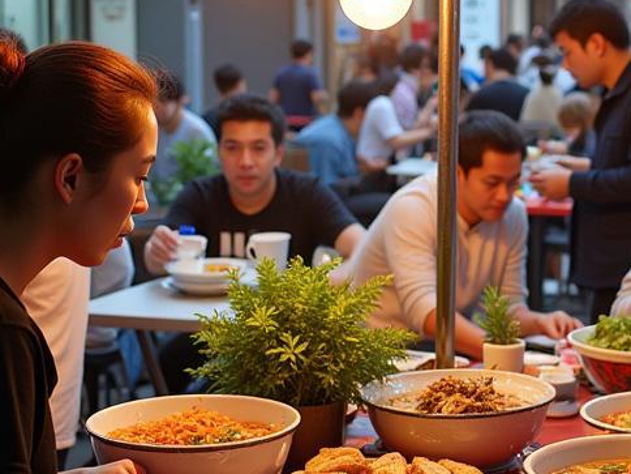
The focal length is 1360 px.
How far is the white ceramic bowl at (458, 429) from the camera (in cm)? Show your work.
Opposite edges: (362, 396), (546, 418)
Actual size ≈ 37.0 cm
Apparent size = √((546 − 362)² + (418 − 396)²) = 185 px
Distance = focal length × actual size / apparent size = 1360 × 37.0 / 185 = 272.0 cm
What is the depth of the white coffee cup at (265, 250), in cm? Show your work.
Opposite edges: (246, 250), (289, 250)
Actual size ≈ 16.4 cm
Apparent size = 289 − 246 = 43 px
Distance = focal length × actual size / apparent size = 1360 × 16.4 / 43 = 518.7 cm
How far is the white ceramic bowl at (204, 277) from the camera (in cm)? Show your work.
Opposite edges: (167, 276), (252, 273)
Actual size ≈ 34.5 cm
Apparent size = √((252 − 167)² + (276 − 273)²) = 85 px
Distance = focal length × actual size / apparent size = 1360 × 34.5 / 85 = 552.0 cm
